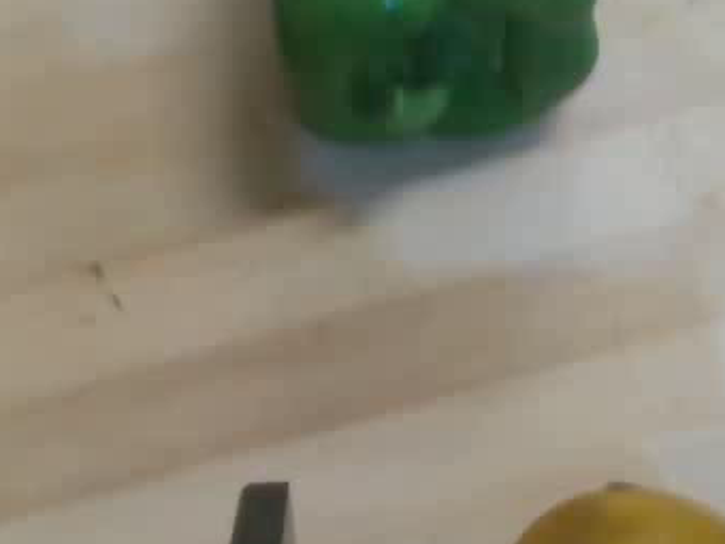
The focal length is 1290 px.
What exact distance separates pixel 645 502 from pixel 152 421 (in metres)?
0.105

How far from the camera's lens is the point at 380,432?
0.272 metres

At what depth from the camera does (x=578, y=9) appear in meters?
0.247

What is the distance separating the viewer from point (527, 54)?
255mm

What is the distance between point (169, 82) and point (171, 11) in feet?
0.059

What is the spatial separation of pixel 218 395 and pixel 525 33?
9.9 centimetres

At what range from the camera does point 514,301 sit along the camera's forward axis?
0.919 ft

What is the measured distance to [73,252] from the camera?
11.20 inches

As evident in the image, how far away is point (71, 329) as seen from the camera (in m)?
0.279

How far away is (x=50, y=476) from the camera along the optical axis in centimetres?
27.0

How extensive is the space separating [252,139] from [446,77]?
5.6 cm

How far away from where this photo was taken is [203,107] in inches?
11.61

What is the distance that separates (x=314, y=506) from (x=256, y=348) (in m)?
0.036

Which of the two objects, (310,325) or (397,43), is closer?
(397,43)

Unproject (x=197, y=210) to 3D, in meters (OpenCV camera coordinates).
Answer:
(-0.037, -0.014, 0.287)

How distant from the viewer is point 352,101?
0.256m

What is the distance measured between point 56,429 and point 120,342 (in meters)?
0.023

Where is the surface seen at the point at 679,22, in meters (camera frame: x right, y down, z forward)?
(0.073, -0.057, 0.300)

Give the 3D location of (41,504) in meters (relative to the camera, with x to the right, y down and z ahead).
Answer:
(-0.067, 0.049, 0.268)
